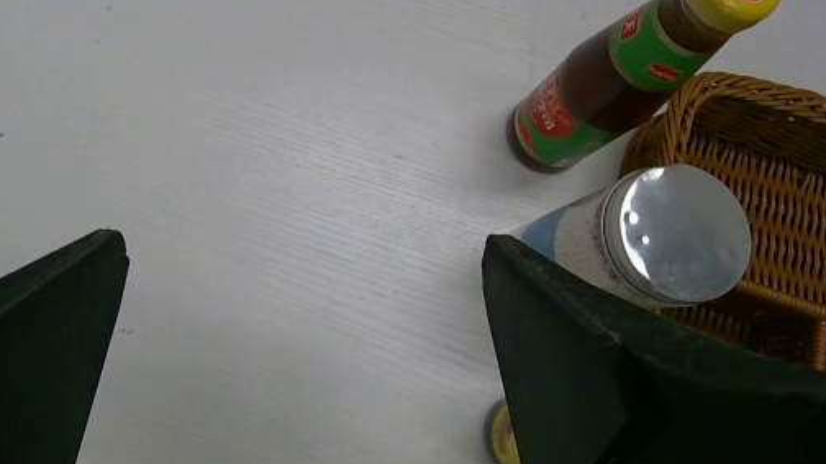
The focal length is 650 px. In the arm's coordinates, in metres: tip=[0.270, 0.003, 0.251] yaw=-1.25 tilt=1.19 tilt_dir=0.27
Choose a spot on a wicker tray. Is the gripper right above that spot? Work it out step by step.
Wicker tray: at (779, 143)
Where the gripper would land: (270, 323)
Offset right in the image ≈ 0.322 m
Offset up in the image ≈ 0.112 m
Image right, in the arm's axes = (cos(yaw), sin(yaw)) = (cos(-1.25), sin(-1.25)) = (0.315, -0.949)
Image up, in the arm's axes = (-sin(yaw), cos(yaw)) = (0.949, 0.315)
Move = offset right · image right + offset up · image up = 0.322 · (0.315, -0.949) + 0.112 · (0.949, 0.315) = (0.208, -0.270) m
Target = tip + move = (0.270, 0.003) + (0.208, -0.270) = (0.478, -0.267) m
Distance to move = √(0.208² + (-0.270)²) = 0.341 m
Lined up (within 0.02 m)? 0.341 ≥ 0.02, so no
